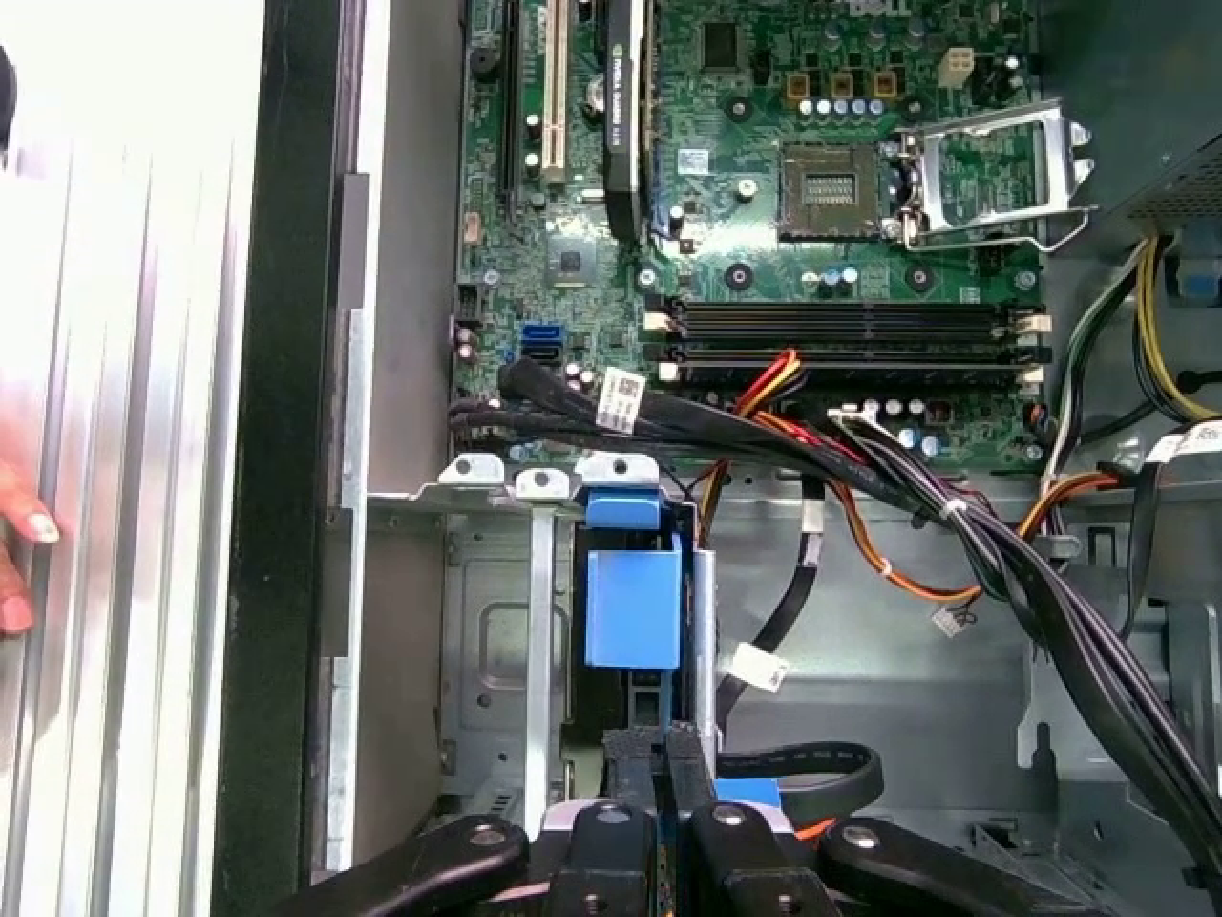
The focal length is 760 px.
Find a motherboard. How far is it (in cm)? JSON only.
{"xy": [690, 190], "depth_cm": 32.3}
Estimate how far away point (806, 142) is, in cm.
32.0
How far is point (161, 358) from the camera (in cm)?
34.6
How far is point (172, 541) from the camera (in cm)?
33.9
